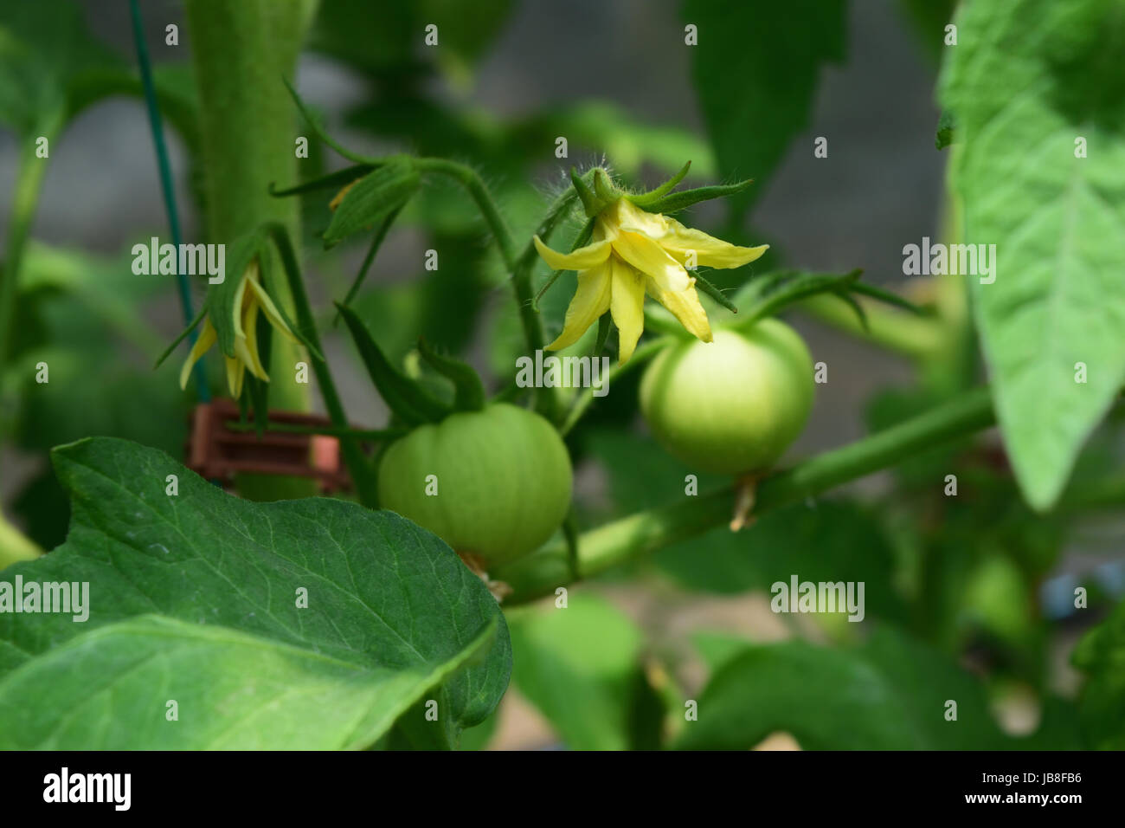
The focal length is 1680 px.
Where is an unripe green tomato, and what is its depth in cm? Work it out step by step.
Position in the image: (480, 481)
Endpoints: (379, 475), (568, 488)
Apparent size = √((568 - 379)² + (488 - 475)²) = 189 px
True size ≈ 2.4 cm
Depth = focal length · true size / apparent size = 1680 · 2.4 / 189 = 21.3 cm
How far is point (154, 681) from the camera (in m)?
0.176
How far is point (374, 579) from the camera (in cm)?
20.0
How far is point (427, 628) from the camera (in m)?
0.199
